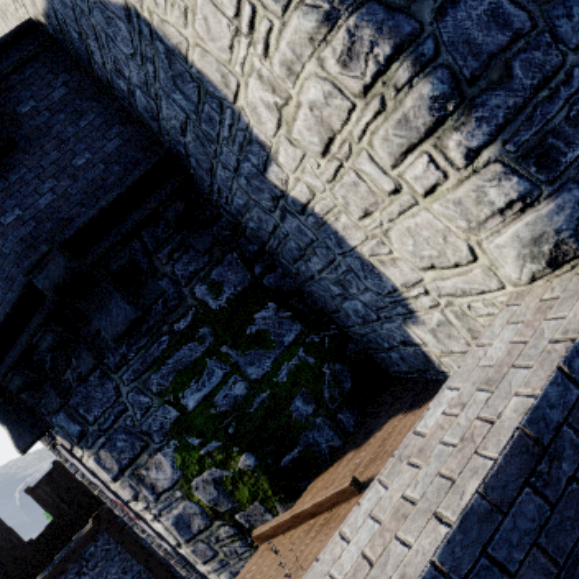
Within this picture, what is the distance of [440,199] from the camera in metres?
3.51

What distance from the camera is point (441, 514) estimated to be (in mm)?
2590

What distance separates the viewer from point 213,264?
7452 millimetres

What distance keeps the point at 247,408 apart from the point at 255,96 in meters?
4.44

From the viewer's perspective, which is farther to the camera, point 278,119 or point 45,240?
point 45,240

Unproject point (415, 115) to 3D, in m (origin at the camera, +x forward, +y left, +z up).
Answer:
(3.20, -0.80, 1.10)

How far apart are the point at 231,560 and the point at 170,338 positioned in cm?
370

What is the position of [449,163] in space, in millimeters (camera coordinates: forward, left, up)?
(3282, -1034, 817)

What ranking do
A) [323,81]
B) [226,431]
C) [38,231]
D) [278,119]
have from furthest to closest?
[226,431] > [38,231] > [278,119] > [323,81]

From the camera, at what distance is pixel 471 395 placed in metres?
3.19

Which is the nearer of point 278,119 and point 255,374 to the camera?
point 278,119

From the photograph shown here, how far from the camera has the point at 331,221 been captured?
5072mm

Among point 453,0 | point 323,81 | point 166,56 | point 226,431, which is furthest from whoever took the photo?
point 226,431

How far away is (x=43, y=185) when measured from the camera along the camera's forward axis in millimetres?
6644

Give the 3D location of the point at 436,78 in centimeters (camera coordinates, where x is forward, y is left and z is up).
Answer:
(305, -89, 129)

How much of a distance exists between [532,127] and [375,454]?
4.33 meters

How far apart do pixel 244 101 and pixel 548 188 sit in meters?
2.57

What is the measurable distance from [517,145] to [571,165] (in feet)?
1.15

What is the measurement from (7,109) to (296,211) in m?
4.11

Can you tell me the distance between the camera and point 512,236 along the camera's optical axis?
3.37 m

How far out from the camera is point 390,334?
6419mm

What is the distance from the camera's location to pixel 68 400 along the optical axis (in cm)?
796
